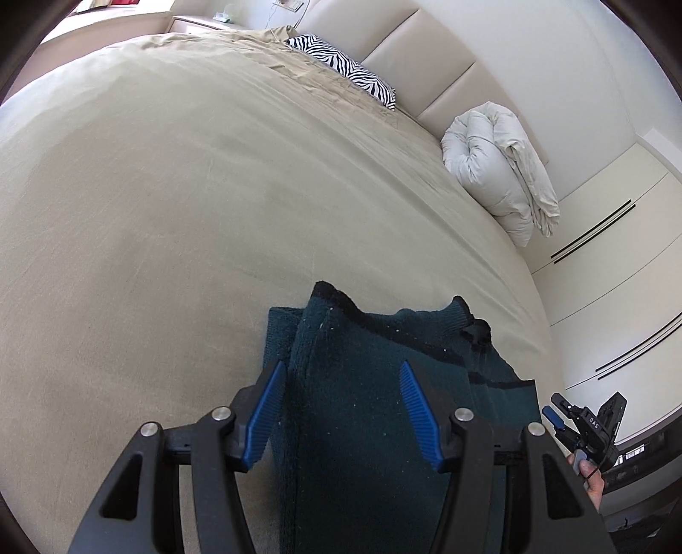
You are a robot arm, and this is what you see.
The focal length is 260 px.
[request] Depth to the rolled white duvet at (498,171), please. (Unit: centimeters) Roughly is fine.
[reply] 89 cm.
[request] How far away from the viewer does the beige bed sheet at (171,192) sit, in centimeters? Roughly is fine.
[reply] 15 cm.
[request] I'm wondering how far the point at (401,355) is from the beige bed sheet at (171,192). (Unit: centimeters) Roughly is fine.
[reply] 21 cm.
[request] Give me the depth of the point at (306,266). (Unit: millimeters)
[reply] 198 mm.
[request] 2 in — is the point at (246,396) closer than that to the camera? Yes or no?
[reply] No.
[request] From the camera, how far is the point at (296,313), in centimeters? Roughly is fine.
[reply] 17 cm.
